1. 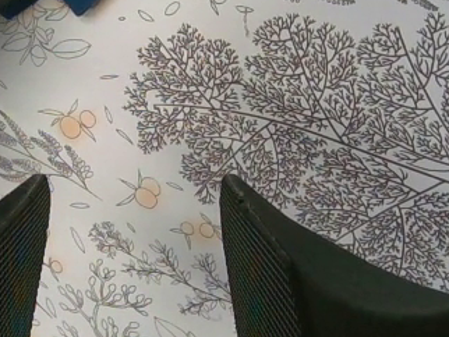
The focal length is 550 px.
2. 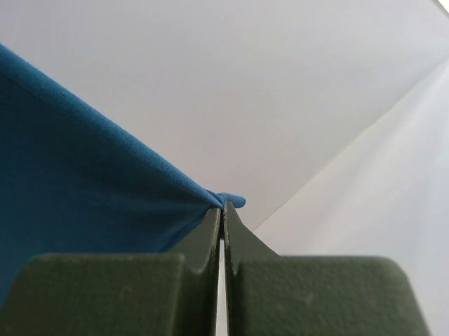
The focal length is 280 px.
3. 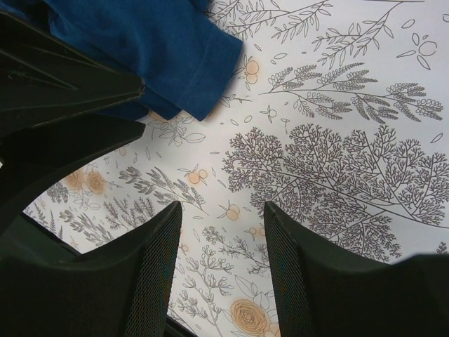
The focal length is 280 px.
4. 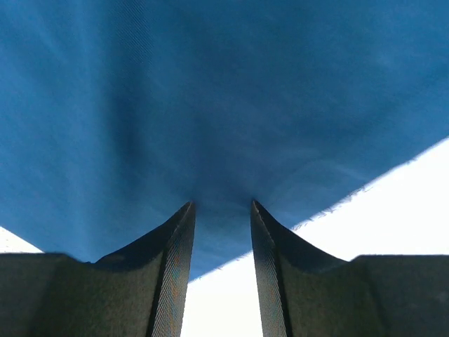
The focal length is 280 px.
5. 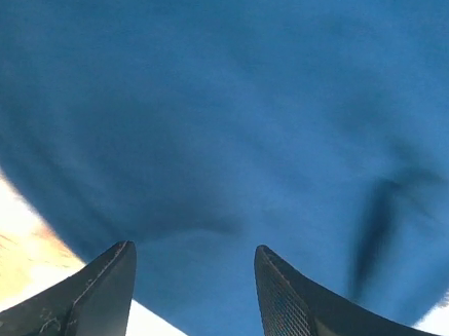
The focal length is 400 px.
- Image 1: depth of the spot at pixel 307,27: 197 mm
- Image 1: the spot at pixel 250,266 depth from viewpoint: 113 mm
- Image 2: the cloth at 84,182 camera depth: 155 mm
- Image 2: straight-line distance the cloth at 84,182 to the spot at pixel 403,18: 706 mm
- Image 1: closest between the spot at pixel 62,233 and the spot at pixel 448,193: the spot at pixel 448,193
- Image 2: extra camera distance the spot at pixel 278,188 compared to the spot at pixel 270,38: 167 mm
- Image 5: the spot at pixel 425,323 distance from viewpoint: 231 mm
